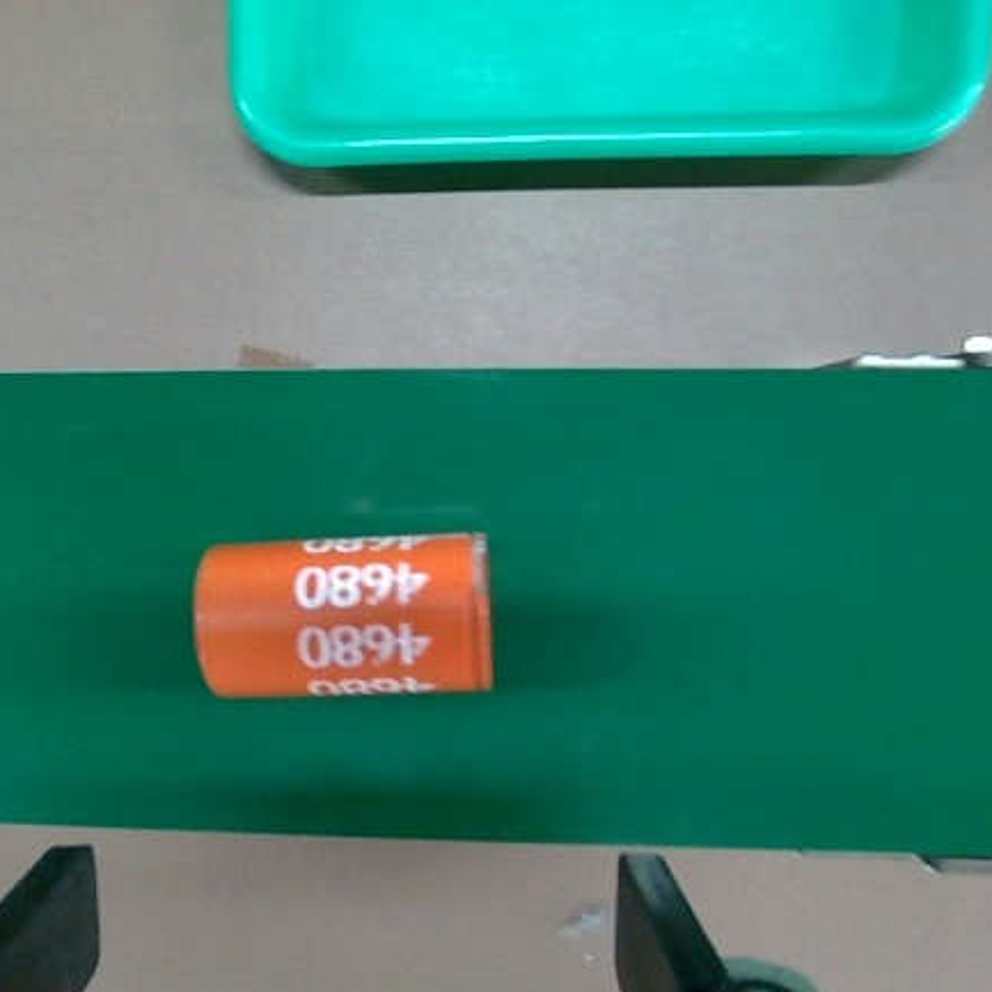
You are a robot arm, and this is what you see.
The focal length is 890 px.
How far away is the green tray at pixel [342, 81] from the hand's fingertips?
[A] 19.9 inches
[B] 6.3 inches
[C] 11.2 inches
C
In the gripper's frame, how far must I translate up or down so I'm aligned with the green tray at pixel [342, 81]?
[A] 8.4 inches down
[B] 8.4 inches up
B
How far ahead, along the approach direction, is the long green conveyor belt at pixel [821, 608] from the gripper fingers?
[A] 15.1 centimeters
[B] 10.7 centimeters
B
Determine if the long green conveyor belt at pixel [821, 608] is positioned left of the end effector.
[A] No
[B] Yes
A
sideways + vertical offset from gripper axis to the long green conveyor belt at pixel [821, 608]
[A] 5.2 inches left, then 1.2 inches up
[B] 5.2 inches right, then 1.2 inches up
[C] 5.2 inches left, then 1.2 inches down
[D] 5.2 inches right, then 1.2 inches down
B
